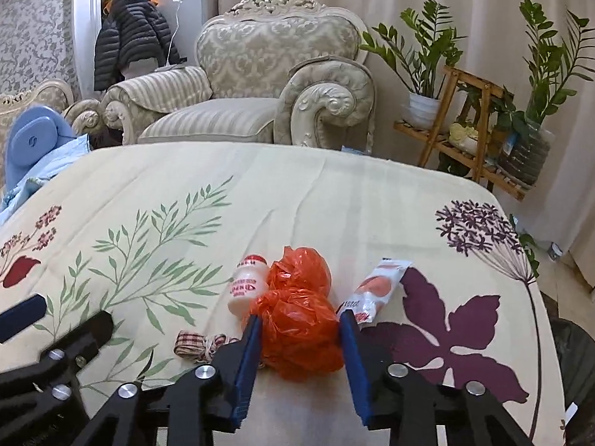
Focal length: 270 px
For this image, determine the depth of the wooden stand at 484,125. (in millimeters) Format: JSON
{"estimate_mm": 595}
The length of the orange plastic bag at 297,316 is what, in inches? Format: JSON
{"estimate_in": 2.9}
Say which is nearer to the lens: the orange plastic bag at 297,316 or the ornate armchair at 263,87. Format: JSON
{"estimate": "orange plastic bag"}
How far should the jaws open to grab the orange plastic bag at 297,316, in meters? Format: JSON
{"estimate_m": 0.033}
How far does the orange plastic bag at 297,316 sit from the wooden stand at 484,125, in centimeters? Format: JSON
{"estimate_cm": 85.5}
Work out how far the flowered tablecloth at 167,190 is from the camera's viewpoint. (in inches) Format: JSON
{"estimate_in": 10.6}
